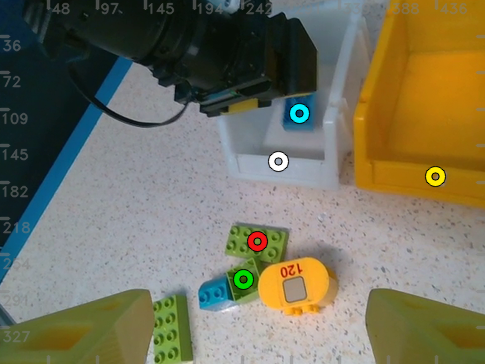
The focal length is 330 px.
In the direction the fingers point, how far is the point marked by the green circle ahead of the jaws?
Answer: Approx. 167mm.
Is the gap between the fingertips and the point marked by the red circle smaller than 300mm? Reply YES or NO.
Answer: YES.
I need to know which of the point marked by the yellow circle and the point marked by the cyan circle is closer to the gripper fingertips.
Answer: The point marked by the yellow circle.
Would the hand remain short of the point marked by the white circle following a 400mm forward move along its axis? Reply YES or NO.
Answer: NO.
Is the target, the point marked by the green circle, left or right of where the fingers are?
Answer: Left.
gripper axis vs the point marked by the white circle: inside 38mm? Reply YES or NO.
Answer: NO.
